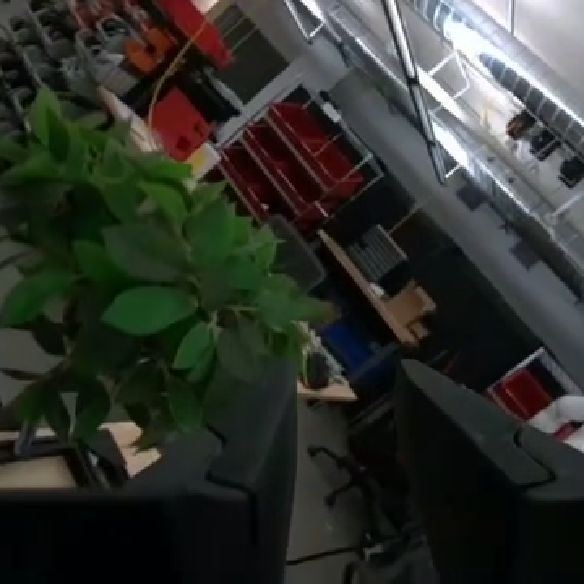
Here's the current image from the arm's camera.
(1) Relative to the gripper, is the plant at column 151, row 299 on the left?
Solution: yes
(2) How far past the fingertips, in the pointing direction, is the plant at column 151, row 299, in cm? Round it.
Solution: 15 cm
